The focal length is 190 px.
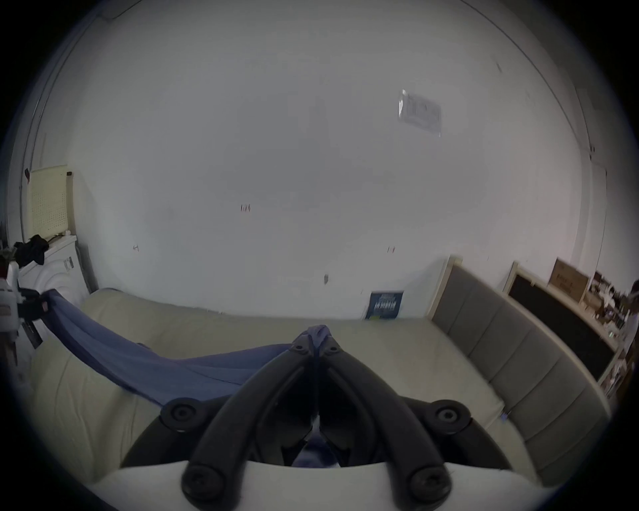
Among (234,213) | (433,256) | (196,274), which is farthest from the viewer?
(433,256)

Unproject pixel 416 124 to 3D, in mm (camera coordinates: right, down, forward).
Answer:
(395, -539, 586)

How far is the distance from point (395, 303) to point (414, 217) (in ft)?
1.402

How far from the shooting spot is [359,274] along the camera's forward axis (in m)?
0.802

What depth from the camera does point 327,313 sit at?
2.820 ft

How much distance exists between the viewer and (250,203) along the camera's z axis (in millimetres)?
654

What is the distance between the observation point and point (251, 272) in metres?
0.753

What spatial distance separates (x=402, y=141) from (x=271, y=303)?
2.904 feet

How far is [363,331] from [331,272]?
0.904 ft

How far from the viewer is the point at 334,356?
82 mm

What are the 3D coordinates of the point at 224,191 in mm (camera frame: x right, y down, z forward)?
(-357, -240, 627)

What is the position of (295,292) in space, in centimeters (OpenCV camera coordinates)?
(-10.6, 16.0, 80.4)

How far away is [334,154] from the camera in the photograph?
62.0cm

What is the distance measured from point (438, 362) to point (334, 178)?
0.764 metres

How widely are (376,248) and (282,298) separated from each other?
1.500 feet

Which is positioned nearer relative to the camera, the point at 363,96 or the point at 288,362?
the point at 288,362

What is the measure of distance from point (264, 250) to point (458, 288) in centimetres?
84.4

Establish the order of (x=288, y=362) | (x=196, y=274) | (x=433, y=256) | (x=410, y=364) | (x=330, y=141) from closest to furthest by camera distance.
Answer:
(x=288, y=362), (x=410, y=364), (x=330, y=141), (x=196, y=274), (x=433, y=256)

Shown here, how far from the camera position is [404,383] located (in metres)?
0.458

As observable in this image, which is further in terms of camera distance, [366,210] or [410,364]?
[366,210]

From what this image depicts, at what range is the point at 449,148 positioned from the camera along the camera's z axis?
0.626m

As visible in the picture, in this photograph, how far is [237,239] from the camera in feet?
2.289

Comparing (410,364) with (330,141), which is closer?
(410,364)
